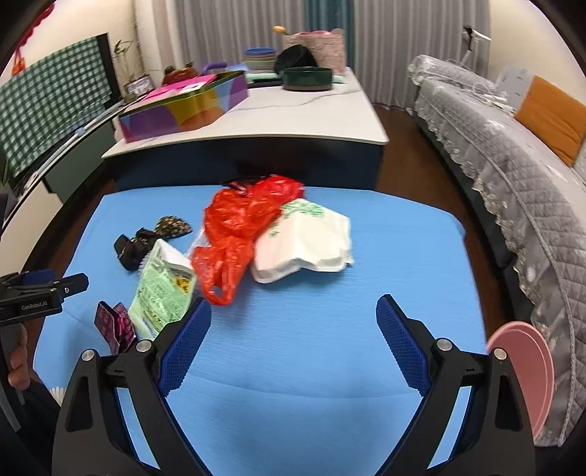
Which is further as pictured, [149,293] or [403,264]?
[403,264]

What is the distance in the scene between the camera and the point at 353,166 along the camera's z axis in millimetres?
312

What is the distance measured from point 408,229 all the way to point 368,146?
130mm

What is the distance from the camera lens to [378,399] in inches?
6.45

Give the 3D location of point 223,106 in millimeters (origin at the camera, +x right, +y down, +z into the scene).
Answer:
(-136, -267, 375)

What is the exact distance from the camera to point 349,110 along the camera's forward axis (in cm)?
36.9

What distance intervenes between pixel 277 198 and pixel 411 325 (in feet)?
0.86

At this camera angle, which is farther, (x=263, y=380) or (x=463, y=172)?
(x=463, y=172)

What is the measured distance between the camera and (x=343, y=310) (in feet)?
0.75

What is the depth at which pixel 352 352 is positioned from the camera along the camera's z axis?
0.20 metres

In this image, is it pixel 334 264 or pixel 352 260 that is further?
pixel 352 260

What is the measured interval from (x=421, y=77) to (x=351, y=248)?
5.063 ft

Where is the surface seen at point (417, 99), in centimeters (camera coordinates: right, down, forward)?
(86.4, -97.8, 115.2)

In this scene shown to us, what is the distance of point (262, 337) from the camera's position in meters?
0.21

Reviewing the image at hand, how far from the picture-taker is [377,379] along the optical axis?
0.18m

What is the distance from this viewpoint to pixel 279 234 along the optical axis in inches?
9.75

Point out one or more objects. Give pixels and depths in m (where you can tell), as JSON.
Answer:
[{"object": "grey sofa", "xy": [513, 146]}, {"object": "white counter", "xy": [293, 106], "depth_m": 0.386}, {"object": "white bag", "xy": [303, 245], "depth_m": 0.230}, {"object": "pink bin", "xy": [527, 373]}, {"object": "red bag", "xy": [238, 227], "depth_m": 0.231}]

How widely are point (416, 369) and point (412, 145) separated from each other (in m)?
1.44
